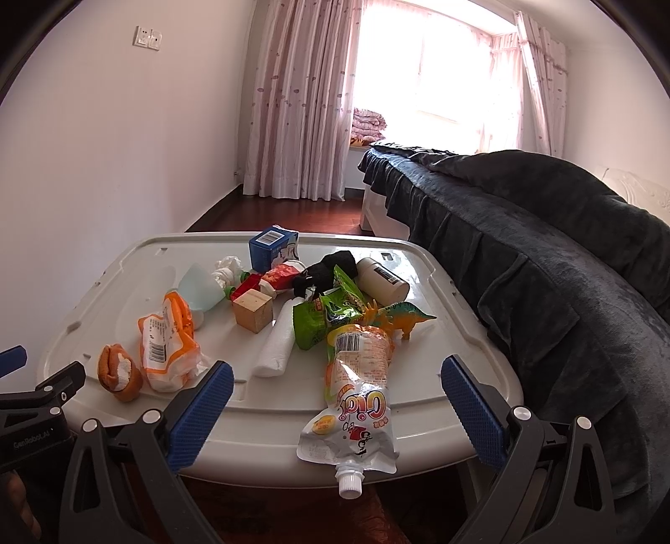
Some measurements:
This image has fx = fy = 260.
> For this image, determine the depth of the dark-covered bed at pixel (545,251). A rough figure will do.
Approx. 26 centimetres.
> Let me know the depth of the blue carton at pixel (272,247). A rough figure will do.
Approx. 36 centimetres.
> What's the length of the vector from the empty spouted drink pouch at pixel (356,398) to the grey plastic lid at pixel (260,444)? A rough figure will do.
Approx. 9 centimetres.
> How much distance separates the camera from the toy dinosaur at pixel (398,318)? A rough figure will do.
Approx. 28 centimetres.
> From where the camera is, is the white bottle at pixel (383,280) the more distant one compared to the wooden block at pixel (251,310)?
Yep.
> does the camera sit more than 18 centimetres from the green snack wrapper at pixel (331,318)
Yep.
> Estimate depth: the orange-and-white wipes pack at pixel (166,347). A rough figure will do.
Approx. 22 centimetres.
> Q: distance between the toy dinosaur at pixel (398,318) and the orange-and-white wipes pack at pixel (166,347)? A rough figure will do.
Approx. 26 centimetres.
